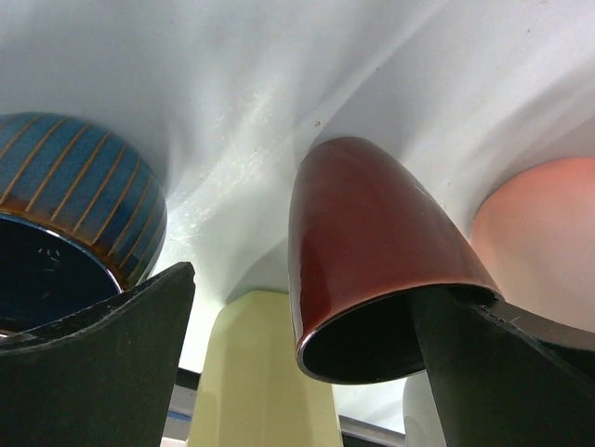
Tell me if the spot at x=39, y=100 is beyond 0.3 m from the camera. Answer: no
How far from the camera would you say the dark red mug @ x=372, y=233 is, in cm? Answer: 10.7 cm
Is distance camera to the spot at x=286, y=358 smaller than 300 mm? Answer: yes
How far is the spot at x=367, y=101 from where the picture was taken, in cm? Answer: 15.1 cm
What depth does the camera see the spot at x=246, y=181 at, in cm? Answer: 17.6 cm
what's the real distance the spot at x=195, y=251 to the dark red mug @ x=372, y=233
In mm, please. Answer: 130 mm
